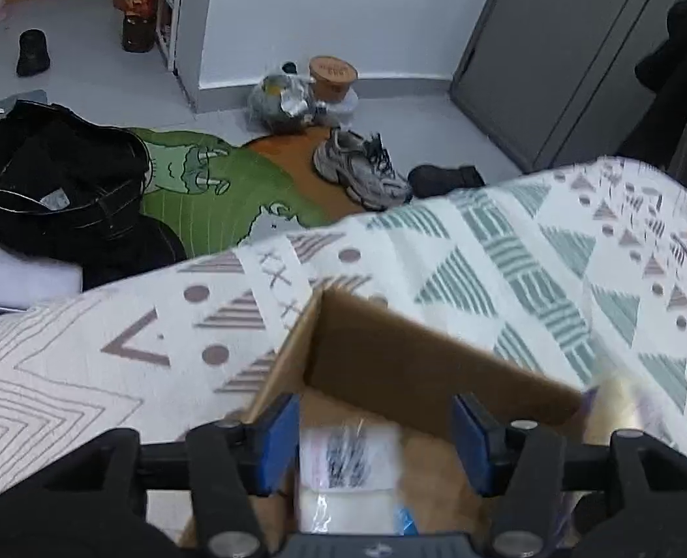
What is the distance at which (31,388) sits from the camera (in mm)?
254

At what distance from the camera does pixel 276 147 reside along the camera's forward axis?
1.224 m

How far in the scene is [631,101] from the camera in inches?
43.55

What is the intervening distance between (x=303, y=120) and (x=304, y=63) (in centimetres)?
22.3

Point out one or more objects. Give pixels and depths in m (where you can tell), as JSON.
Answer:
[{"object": "green rug", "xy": [214, 191], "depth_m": 1.071}, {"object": "clear white snack packet", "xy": [348, 472]}, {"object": "shoe", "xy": [361, 169], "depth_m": 1.114}, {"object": "patterned bedspread", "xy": [57, 367], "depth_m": 0.268}, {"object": "open cardboard box", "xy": [416, 361], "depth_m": 0.254}]

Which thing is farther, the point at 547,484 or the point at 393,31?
the point at 393,31

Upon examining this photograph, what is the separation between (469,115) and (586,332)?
142.7cm

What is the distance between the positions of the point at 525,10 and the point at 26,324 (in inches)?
62.43

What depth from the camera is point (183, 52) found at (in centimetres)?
126.7

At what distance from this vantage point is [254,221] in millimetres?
1030

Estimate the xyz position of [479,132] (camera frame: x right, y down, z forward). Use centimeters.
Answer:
(46.7, -51.5, 159.2)

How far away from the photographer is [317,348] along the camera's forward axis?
0.276 metres

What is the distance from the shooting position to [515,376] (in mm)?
235

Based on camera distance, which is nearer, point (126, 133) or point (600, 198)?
point (600, 198)

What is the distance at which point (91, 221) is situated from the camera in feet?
2.405

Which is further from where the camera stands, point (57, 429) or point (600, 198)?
point (600, 198)

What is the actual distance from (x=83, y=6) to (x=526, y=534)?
7.391ft

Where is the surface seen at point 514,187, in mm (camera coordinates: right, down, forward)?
(190, -103, 514)
